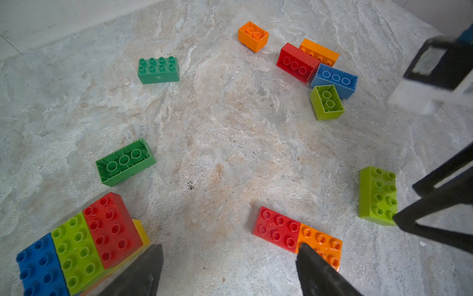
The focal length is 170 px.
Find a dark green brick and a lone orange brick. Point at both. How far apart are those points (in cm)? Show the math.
Dark green brick: pixel (158, 70), depth ~ 26.9 cm
Lone orange brick: pixel (253, 35), depth ~ 29.6 cm
Difference in the image plane ~ 17.5 cm
Depth difference = 29.6 - 26.9 = 2.7 cm
Straight-line distance = sqrt(difference in the image plane**2 + depth difference**2) = sqrt(17.5**2 + 2.7**2) = 17.7 cm
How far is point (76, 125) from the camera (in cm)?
25.1
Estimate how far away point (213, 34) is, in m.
0.328
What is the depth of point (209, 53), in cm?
30.9
